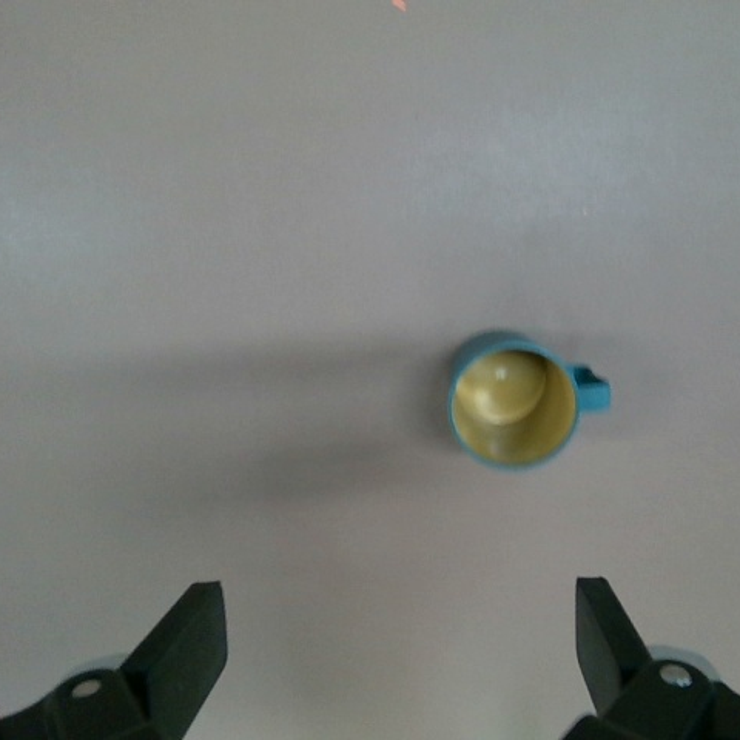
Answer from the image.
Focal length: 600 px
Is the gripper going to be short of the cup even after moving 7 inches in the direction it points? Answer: Yes.
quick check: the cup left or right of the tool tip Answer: Right.
